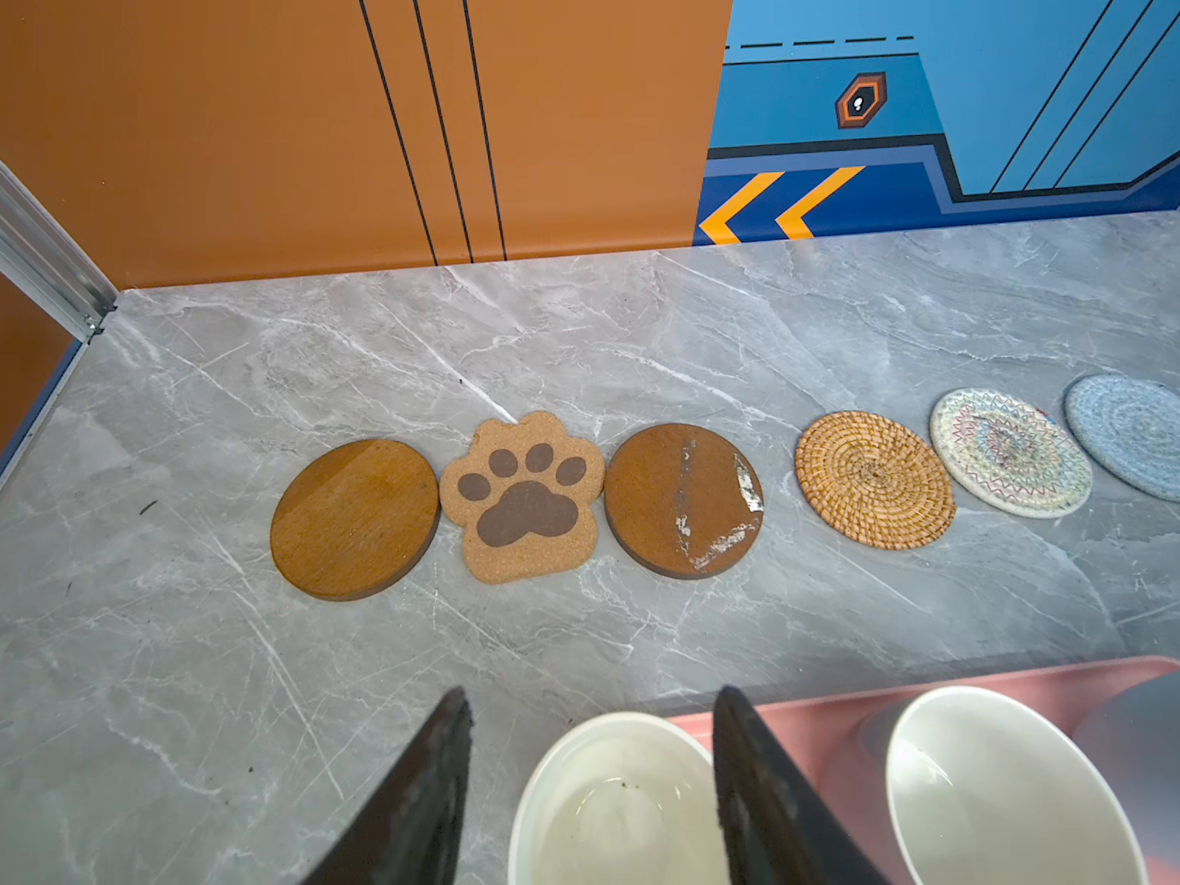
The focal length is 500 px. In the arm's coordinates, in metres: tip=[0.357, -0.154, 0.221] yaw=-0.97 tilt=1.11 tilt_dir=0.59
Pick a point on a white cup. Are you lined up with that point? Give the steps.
White cup: at (617, 813)
Where the gripper would land if lowered straight down: (579, 791)
Offset right in the picture ≈ 0.019 m
Offset up in the picture ≈ -0.009 m
Picture right, in the arm's axes = (cos(yaw), sin(yaw)) = (cos(-0.97), sin(-0.97)) = (0.565, -0.825)
Picture up, in the arm's axes = (-sin(yaw), cos(yaw)) = (0.825, 0.565)
Move = offset right × picture right + offset up × picture up = 0.019 × (0.565, -0.825) + (-0.009) × (0.825, 0.565) = (0.003, -0.021) m
Goal = tip + move = (0.357, -0.154) + (0.003, -0.021) = (0.360, -0.175) m
Distance to move = √(0.003² + (-0.021)²) = 0.021 m
Lined up (within 0.02 m)? 0.021 ≥ 0.02, so no
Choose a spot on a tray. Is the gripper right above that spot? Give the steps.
Tray: at (813, 723)
Where the gripper would land if lowered straight down: (579, 791)
Offset right in the picture ≈ 0.129 m
Offset up in the picture ≈ 0.027 m
Picture right, in the arm's axes = (cos(yaw), sin(yaw)) = (cos(-0.97), sin(-0.97)) = (0.565, -0.825)
Picture up, in the arm's axes = (-sin(yaw), cos(yaw)) = (0.825, 0.565)
Move = offset right × picture right + offset up × picture up = 0.129 × (0.565, -0.825) + 0.027 × (0.825, 0.565) = (0.095, -0.091) m
Goal = tip + move = (0.357, -0.154) + (0.095, -0.091) = (0.452, -0.245) m
Distance to move = √(0.095² + (-0.091)²) = 0.132 m
Lined up (within 0.02 m)? 0.132 ≥ 0.02, so no
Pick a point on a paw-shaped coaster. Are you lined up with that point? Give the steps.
Paw-shaped coaster: at (523, 487)
Where the gripper would land if lowered straight down: (579, 791)
Offset right in the picture ≈ -0.040 m
Offset up in the picture ≈ 0.167 m
Picture right, in the arm's axes = (cos(yaw), sin(yaw)) = (cos(-0.97), sin(-0.97)) = (0.565, -0.825)
Picture up, in the arm's axes = (-sin(yaw), cos(yaw)) = (0.825, 0.565)
Move = offset right × picture right + offset up × picture up = -0.040 × (0.565, -0.825) + 0.167 × (0.825, 0.565) = (0.115, 0.127) m
Goal = tip + move = (0.357, -0.154) + (0.115, 0.127) = (0.472, -0.027) m
Distance to move = √(0.115² + 0.127²) = 0.171 m
Lined up (within 0.02 m)? 0.171 ≥ 0.02, so no
